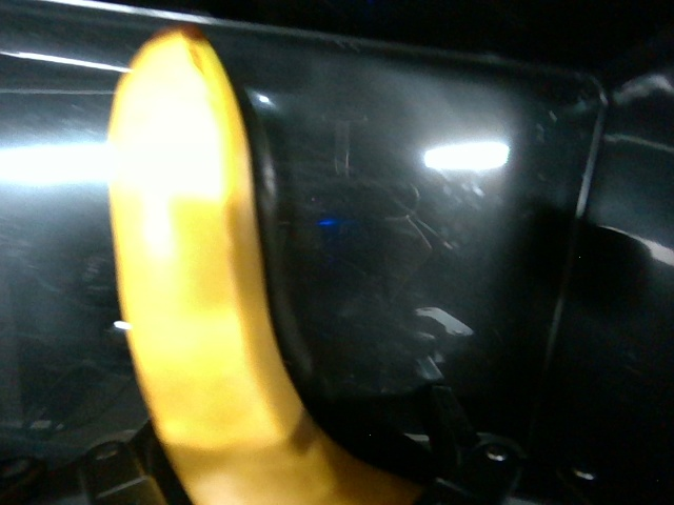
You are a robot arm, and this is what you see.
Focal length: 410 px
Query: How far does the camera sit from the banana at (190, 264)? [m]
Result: ~0.10 m
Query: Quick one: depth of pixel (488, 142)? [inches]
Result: ~5 in
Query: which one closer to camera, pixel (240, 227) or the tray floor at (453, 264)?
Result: pixel (240, 227)
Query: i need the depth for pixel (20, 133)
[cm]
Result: ~14 cm
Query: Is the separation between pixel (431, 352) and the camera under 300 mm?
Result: yes
